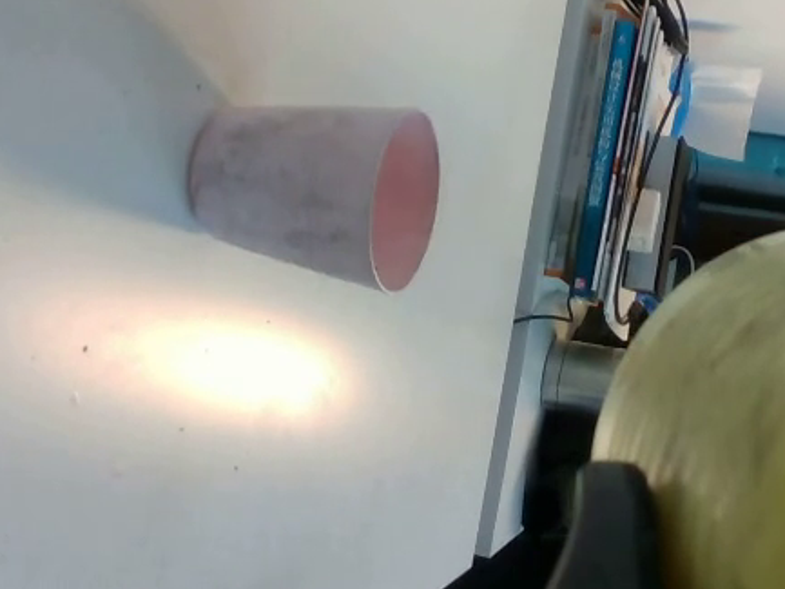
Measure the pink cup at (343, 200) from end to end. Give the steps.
Actual size ≈ 10.7 cm
Opposite edges: (191, 200), (437, 200)
Size in pixels = 437 − 191 = 246 px
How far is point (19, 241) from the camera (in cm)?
36.3
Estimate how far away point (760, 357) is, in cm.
11.8
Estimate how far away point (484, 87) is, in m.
0.82
